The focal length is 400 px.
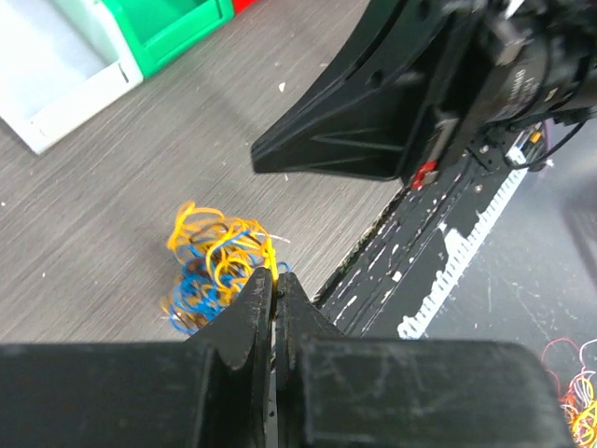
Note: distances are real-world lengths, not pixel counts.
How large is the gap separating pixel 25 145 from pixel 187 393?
0.418 meters

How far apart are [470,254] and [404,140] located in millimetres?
389

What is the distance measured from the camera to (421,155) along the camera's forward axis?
202mm

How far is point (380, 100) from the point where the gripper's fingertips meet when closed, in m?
0.098

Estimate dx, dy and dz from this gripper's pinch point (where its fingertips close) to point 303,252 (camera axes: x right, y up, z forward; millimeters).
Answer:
(16, -13, 309)

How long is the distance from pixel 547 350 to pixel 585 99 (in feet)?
1.618

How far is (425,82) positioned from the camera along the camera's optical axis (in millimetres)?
178

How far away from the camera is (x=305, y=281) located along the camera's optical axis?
0.455 meters

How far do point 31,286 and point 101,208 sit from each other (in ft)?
0.305

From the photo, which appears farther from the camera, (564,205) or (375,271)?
(564,205)

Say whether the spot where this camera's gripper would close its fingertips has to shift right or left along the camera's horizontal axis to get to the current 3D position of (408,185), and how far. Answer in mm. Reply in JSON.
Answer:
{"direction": "right", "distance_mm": 70}

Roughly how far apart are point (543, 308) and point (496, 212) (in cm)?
15.6

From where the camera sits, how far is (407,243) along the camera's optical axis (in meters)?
0.512

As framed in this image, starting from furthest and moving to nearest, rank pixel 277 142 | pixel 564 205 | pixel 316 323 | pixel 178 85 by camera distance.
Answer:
pixel 564 205, pixel 178 85, pixel 277 142, pixel 316 323

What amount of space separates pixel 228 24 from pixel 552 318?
589mm

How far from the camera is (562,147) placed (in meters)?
0.638

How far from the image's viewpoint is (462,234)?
21.38 inches

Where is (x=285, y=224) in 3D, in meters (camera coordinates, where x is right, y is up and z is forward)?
(-0.015, -0.001, 0.453)

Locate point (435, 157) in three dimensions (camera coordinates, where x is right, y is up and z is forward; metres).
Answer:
(0.068, 0.033, 0.206)

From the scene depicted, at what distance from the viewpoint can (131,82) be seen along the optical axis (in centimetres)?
37.2

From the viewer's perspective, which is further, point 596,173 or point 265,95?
point 596,173

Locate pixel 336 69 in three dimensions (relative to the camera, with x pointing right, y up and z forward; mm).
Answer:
(18, 75, 198)

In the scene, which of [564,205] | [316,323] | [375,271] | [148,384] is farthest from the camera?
[564,205]

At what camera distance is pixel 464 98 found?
0.185 meters

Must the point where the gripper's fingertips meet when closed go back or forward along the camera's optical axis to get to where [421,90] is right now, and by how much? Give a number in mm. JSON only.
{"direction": "forward", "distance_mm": 33}

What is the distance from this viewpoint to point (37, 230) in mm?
358

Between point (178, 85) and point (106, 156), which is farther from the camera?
point (178, 85)
